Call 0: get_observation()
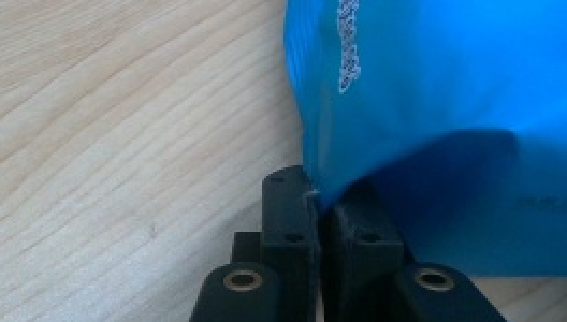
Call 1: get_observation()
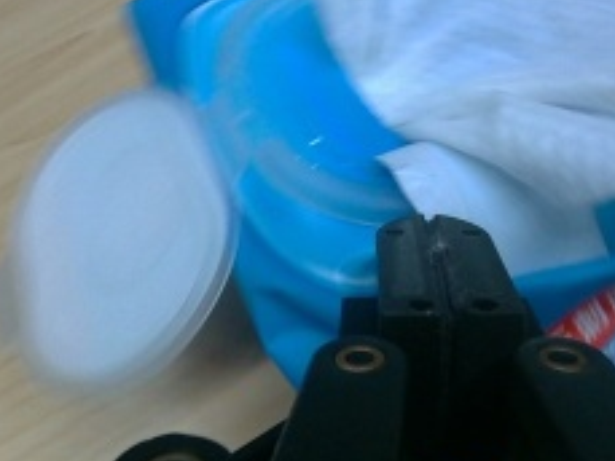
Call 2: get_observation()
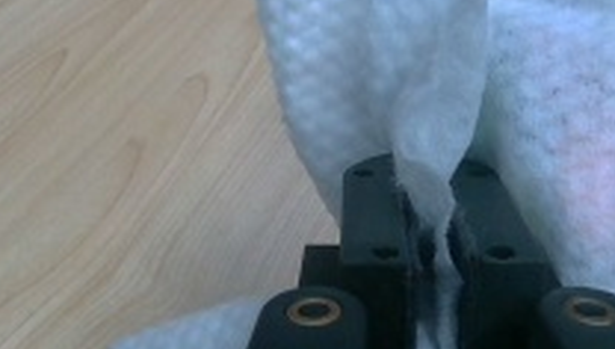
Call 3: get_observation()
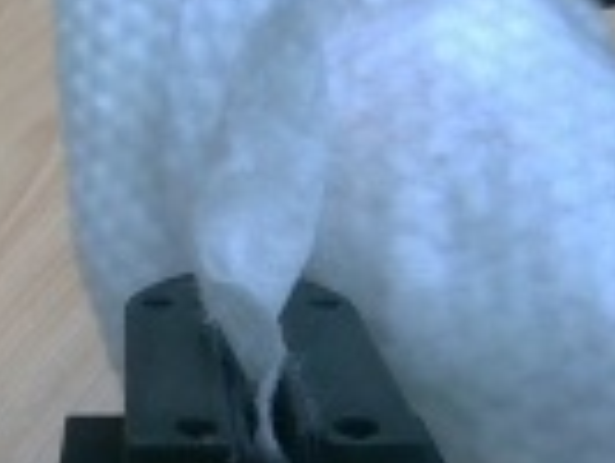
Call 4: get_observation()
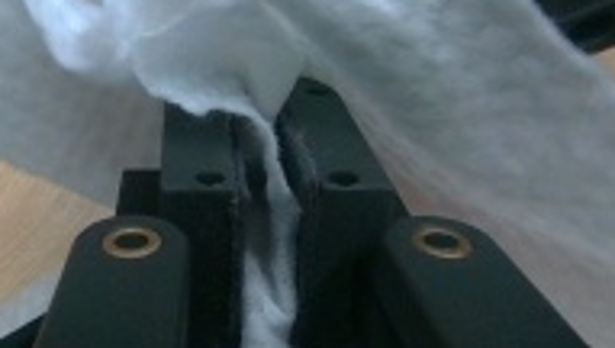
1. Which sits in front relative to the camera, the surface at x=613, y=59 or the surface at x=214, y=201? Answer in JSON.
{"result": "surface at x=214, y=201"}
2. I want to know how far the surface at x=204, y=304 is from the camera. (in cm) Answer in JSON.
{"result_cm": 8.0}
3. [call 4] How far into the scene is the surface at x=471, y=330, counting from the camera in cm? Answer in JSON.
{"result_cm": 6.4}
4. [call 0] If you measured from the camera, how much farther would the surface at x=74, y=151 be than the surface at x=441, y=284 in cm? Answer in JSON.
{"result_cm": 6.5}
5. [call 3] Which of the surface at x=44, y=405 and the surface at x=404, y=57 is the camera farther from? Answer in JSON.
{"result": "surface at x=44, y=405"}
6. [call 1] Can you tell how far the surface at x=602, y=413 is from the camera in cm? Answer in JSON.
{"result_cm": 5.9}
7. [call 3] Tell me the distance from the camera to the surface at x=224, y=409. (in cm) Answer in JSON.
{"result_cm": 8.2}
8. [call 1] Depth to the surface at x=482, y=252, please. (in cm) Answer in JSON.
{"result_cm": 9.2}
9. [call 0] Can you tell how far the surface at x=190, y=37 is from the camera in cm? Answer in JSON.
{"result_cm": 16.0}
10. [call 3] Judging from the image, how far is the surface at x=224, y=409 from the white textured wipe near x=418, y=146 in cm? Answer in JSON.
{"result_cm": 3.1}
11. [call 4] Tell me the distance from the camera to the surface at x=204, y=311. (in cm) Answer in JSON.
{"result_cm": 8.0}
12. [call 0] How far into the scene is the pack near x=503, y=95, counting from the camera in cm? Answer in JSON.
{"result_cm": 7.3}
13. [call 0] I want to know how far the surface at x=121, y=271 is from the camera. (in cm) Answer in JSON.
{"result_cm": 11.7}
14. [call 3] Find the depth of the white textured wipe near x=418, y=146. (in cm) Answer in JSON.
{"result_cm": 9.6}
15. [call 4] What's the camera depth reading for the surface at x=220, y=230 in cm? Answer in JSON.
{"result_cm": 7.7}
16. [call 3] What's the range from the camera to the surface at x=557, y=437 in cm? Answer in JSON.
{"result_cm": 9.7}
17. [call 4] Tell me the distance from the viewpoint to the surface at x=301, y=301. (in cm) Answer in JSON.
{"result_cm": 8.3}
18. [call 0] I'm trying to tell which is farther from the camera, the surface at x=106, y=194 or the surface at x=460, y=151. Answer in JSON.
{"result": "surface at x=106, y=194"}
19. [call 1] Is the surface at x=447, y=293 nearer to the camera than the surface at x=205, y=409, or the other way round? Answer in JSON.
{"result": "surface at x=447, y=293"}
